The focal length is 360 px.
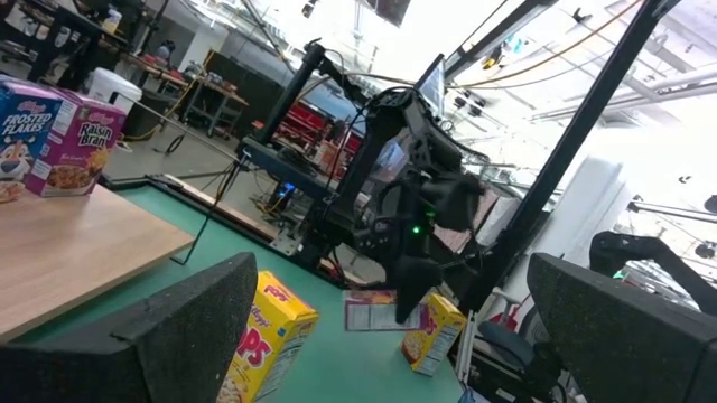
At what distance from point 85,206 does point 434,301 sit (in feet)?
1.697

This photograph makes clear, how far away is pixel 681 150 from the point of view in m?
3.397

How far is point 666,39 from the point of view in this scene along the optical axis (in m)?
2.927

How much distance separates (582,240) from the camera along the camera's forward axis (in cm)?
324.5

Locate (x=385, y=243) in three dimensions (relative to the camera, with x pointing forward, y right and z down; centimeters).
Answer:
(50.4, 3.4, 5.3)

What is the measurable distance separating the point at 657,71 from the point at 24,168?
420.6cm

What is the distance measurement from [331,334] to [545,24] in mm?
3677

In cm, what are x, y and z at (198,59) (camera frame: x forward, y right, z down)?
(422.7, -191.1, -170.5)

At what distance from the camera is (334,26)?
4.364 meters

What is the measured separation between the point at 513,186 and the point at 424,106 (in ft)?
13.153

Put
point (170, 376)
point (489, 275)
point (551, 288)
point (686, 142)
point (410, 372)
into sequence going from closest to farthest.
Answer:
point (170, 376), point (551, 288), point (410, 372), point (489, 275), point (686, 142)

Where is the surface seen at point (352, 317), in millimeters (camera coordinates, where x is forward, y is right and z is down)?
(493, -13, 153)

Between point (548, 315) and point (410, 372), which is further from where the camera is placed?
point (410, 372)

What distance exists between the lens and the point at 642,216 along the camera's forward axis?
3.795 m

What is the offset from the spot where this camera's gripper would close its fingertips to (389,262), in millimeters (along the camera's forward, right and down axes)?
(389, 28, 60)

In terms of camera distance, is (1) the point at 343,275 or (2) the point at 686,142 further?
(2) the point at 686,142

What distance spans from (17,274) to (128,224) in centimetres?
17.2

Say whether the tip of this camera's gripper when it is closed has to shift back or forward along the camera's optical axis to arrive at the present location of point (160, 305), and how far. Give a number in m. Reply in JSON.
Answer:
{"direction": "back", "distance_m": 0.039}

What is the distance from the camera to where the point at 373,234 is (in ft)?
1.675

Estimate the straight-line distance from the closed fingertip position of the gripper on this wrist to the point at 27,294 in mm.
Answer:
329

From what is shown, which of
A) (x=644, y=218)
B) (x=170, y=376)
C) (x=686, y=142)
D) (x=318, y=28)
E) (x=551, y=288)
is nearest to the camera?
(x=170, y=376)

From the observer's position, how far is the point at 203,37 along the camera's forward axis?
166.29 inches

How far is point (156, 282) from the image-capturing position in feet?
1.487

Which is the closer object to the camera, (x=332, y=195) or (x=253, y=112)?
(x=332, y=195)

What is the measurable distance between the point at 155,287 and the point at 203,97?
4.201m

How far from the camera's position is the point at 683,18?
8.800 ft

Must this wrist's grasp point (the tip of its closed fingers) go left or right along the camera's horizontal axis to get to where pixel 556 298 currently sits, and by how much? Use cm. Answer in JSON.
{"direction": "right", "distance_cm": 4.0}
